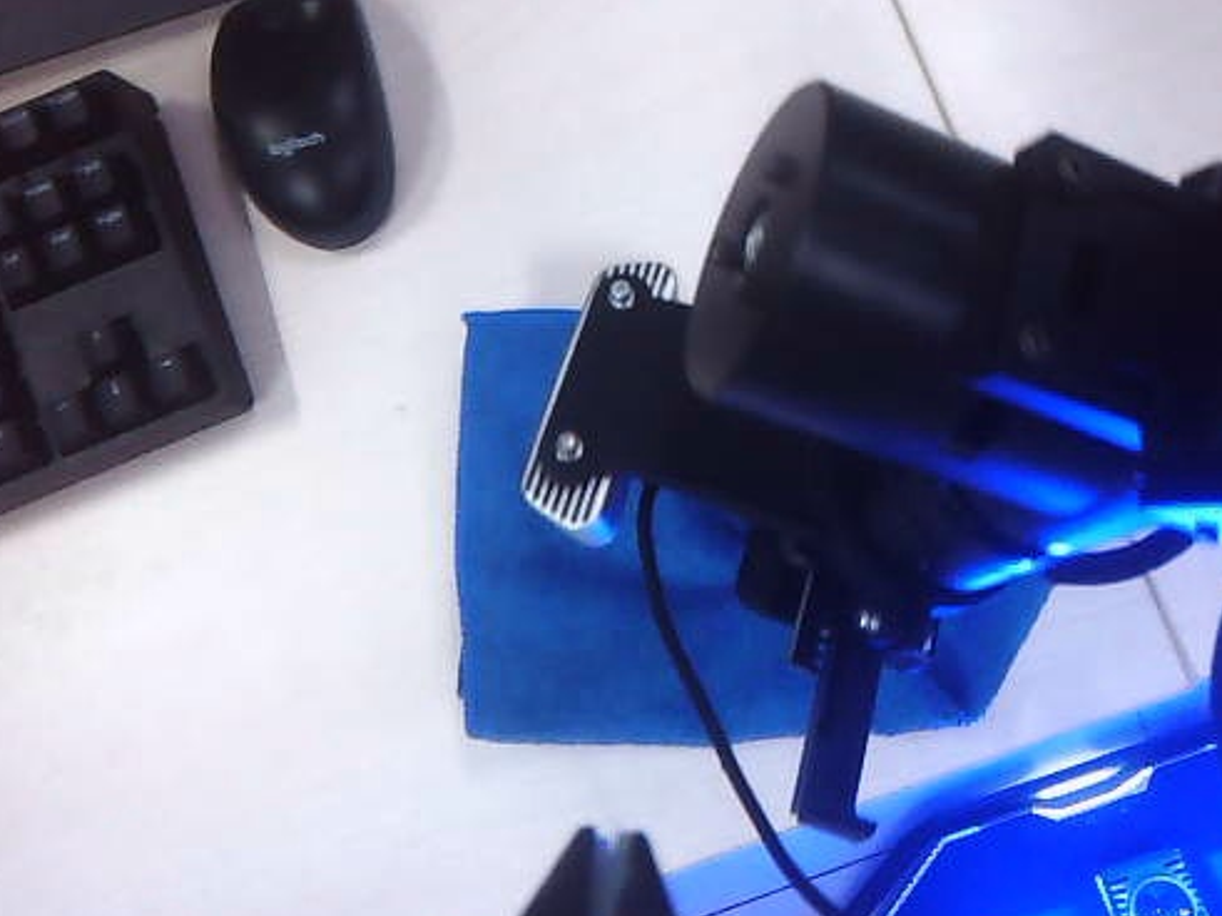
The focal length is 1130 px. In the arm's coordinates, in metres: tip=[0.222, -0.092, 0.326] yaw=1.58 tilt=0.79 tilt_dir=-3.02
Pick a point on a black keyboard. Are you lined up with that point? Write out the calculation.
Black keyboard: at (26, 289)
Where the gripper would land, going straight down: (789, 750)
Error right in the image ≈ -0.271 m
Error up in the image ≈ 0.151 m
Image right, in the arm's axes = (cos(yaw), sin(yaw)) = (cos(1.58), sin(1.58)) = (-0.009, 1.000)
Image up, in the arm's axes = (-sin(yaw), cos(yaw)) = (-1.000, -0.009)
Move = error right · image right + error up · image up = -0.271 · (-0.009, 1.000) + 0.151 · (-1.000, -0.009) = (-0.149, -0.272) m
Target = tip + move = (0.222, -0.092) + (-0.149, -0.272) = (0.073, -0.364) m
Length of the move = √((-0.149)² + (-0.272)²) = 0.310 m
Lined up (within 0.02 m)? 0.310 ≥ 0.02, so no
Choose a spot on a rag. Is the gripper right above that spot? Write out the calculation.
Rag: at (551, 618)
Where the gripper would land, going straight down: (789, 750)
Error right in the image ≈ -0.081 m
Error up in the image ≈ 0.041 m
Image right, in the arm's axes = (cos(yaw), sin(yaw)) = (cos(1.58), sin(1.58)) = (-0.009, 1.000)
Image up, in the arm's axes = (-sin(yaw), cos(yaw)) = (-1.000, -0.009)
Move = error right · image right + error up · image up = -0.081 · (-0.009, 1.000) + 0.041 · (-1.000, -0.009) = (-0.040, -0.081) m
Target = tip + move = (0.222, -0.092) + (-0.040, -0.081) = (0.182, -0.173) m
Length of the move = √((-0.040)² + (-0.081)²) = 0.090 m
Lined up (within 0.02 m)? 0.090 ≥ 0.02, so no
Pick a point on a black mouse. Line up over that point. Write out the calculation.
Black mouse: at (304, 103)
Where the gripper would land, going straight down: (789, 750)
Error right in the image ≈ -0.174 m
Error up in the image ≈ 0.222 m
Image right, in the arm's axes = (cos(yaw), sin(yaw)) = (cos(1.58), sin(1.58)) = (-0.009, 1.000)
Image up, in the arm's axes = (-sin(yaw), cos(yaw)) = (-1.000, -0.009)
Move = error right · image right + error up · image up = -0.174 · (-0.009, 1.000) + 0.222 · (-1.000, -0.009) = (-0.220, -0.176) m
Target = tip + move = (0.222, -0.092) + (-0.220, -0.176) = (0.002, -0.268) m
Length of the move = √((-0.220)² + (-0.176)²) = 0.282 m
Lined up before moving (within 0.02 m)? 0.282 ≥ 0.02, so no
